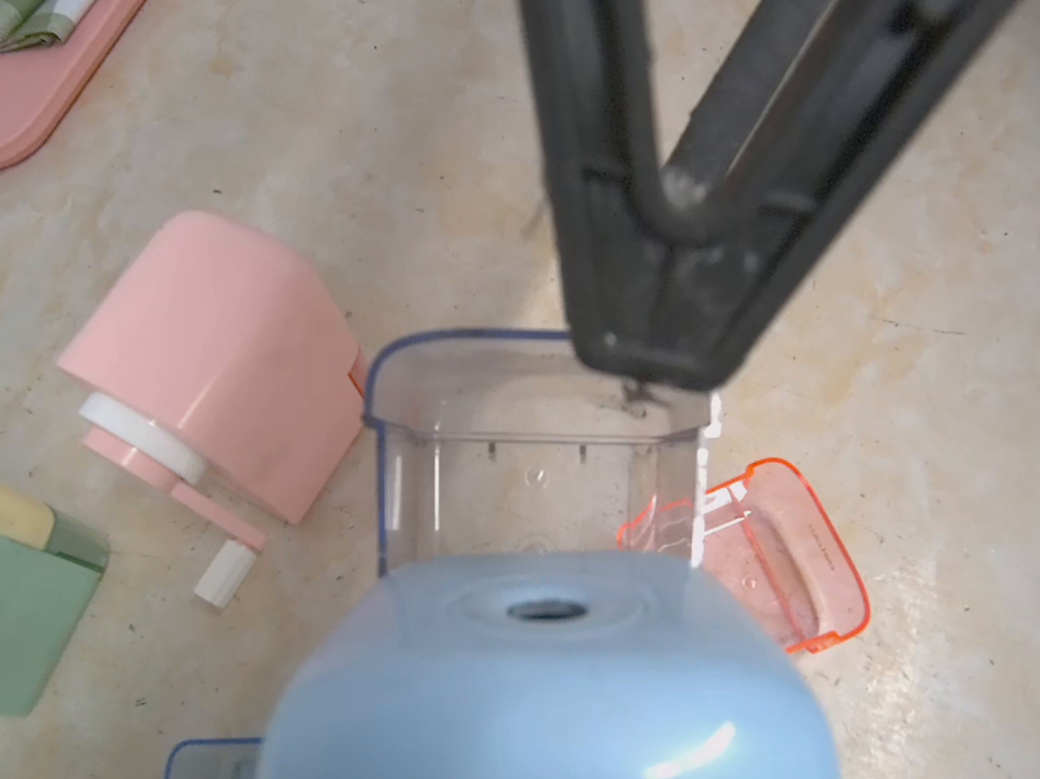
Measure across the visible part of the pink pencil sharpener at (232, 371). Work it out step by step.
Physical size ≈ 7.2 cm
Edges: (138, 478), (317, 276)
Apparent size = √((317 - 138)² + (478 - 276)²) = 270 px
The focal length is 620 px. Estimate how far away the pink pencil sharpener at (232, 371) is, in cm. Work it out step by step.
Depth = focal length · physical size / apparent size = 620 · 7.2 / 270 = 16.5 cm
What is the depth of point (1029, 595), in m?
0.203
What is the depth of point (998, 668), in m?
0.196
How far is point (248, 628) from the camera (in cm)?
21.2
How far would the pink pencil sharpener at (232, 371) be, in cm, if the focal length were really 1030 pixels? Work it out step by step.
Depth = focal length · physical size / apparent size = 1030 · 7.2 / 270 = 27.5 cm
